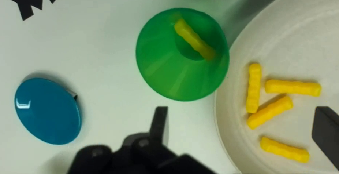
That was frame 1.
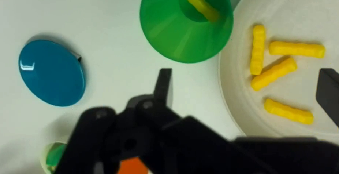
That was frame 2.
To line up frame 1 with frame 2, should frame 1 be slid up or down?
up
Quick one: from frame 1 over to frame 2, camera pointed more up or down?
down
